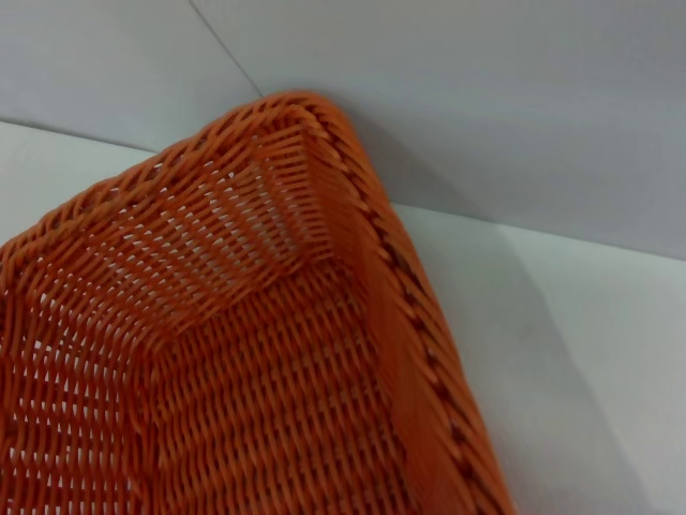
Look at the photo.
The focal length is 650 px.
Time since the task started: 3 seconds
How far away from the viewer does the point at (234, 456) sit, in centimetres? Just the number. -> 30.3
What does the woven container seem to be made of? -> It seems to be made of woven plastic or wicker strands.
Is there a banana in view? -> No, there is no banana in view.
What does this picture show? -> An empty orange woven basket sits on a white surface beside a pale wall or panel.
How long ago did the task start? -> The task started 3 seconds ago.
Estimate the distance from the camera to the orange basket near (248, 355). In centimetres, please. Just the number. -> 32.5
